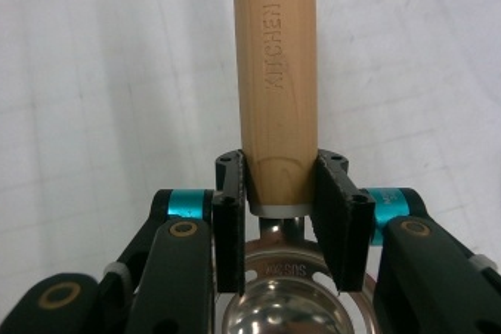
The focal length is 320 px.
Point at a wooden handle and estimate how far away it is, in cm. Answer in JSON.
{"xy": [274, 11], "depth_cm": 9.1}
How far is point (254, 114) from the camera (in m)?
0.097
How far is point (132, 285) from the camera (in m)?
0.065
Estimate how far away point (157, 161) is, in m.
0.151
